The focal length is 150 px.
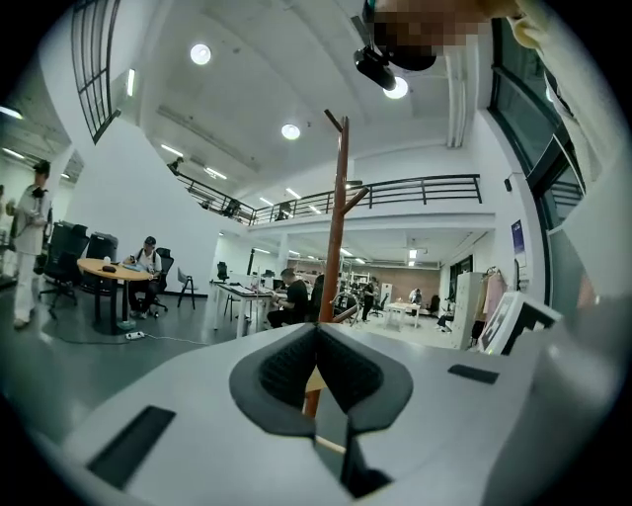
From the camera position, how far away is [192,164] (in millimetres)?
6190

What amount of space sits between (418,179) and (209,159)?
358.27 inches

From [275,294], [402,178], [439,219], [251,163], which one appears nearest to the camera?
[275,294]

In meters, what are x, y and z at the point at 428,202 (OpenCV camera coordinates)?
(2.807, -1.230, 3.094)

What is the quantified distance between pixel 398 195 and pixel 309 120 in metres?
3.93

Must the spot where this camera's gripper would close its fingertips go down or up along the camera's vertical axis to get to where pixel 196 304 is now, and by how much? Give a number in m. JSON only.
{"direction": "down", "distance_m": 1.269}

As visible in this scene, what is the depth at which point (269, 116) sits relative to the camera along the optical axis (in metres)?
4.08

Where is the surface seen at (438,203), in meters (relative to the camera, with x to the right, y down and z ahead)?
(2.842, -1.114, 2.763)

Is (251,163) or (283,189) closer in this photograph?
(251,163)

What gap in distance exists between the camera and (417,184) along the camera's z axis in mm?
3255

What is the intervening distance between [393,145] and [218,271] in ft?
29.27

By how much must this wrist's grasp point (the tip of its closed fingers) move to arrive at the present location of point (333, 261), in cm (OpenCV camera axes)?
(3.9, -2.9, 26.2)

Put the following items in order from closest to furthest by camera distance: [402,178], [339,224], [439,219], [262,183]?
1. [339,224]
2. [439,219]
3. [402,178]
4. [262,183]

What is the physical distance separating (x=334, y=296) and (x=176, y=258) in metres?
4.59

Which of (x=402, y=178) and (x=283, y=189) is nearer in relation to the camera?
(x=402, y=178)

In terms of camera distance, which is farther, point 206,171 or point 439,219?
point 206,171

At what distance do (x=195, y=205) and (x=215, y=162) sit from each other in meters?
4.70

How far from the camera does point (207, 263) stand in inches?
157.43

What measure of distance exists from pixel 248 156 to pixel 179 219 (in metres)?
4.67

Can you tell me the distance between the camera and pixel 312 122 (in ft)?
13.94

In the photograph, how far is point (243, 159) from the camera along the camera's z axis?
20.426 ft

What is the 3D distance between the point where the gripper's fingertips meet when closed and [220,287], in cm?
258.1

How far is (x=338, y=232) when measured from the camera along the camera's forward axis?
38.6 centimetres

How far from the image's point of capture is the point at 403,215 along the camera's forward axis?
3203mm

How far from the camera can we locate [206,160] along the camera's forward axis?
242.61 inches

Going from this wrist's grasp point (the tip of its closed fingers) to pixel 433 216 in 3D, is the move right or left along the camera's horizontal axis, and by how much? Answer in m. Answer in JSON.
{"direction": "right", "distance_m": 2.673}

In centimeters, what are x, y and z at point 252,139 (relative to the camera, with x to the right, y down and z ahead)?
(-258.6, -464.9, 510.4)
